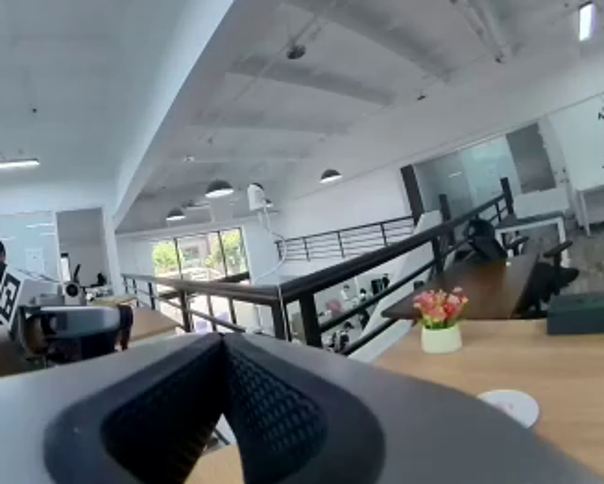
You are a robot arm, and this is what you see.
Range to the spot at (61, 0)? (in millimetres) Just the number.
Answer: 1314
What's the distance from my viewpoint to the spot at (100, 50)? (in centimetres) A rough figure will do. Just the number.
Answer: 210
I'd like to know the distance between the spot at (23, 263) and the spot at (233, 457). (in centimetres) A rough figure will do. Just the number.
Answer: 492
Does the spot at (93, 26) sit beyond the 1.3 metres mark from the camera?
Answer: Yes.
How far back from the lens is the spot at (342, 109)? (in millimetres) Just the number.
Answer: 5797
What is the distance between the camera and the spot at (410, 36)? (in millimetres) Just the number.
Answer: 3518
